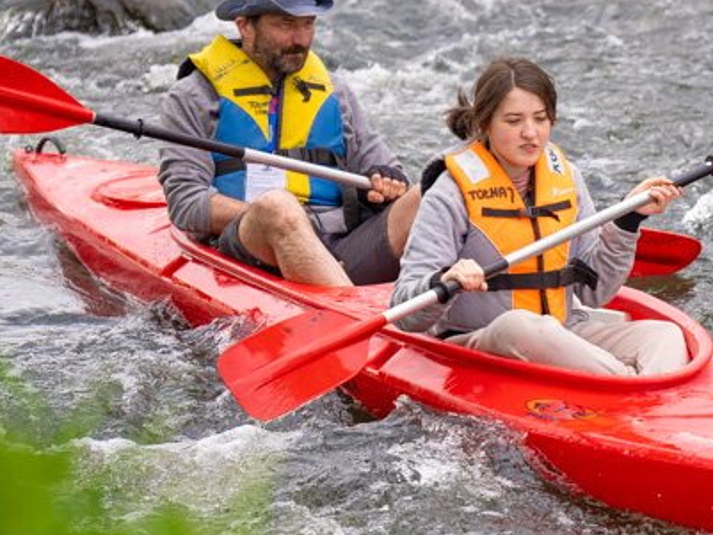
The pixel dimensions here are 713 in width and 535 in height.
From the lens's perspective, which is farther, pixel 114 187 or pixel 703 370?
pixel 114 187

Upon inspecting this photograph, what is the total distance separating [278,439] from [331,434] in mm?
159

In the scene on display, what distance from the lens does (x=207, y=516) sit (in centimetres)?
668

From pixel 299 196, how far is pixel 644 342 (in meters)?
2.12

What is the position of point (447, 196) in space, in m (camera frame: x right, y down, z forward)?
(0.25, -0.19, 7.66)

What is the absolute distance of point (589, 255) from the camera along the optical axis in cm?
798

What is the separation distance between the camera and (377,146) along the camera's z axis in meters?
9.64

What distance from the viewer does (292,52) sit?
920 cm

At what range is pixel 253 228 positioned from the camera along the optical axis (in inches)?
347

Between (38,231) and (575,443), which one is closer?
(575,443)

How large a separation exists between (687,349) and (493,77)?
38.0 inches

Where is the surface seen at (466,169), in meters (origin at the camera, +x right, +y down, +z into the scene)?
(0.30, -0.26, 7.63)

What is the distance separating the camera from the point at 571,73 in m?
15.3

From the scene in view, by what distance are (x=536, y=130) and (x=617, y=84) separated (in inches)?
303

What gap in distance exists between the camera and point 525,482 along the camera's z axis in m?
7.05

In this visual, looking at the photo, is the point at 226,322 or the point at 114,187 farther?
the point at 114,187

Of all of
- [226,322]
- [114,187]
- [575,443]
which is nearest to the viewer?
[575,443]

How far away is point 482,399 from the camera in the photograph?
286 inches

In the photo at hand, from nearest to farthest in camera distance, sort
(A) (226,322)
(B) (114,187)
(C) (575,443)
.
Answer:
1. (C) (575,443)
2. (A) (226,322)
3. (B) (114,187)

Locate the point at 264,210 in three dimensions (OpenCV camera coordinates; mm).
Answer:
(-284, -175, 8693)

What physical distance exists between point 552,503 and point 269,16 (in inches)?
106

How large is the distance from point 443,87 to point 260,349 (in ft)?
24.5

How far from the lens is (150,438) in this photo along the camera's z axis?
780 cm
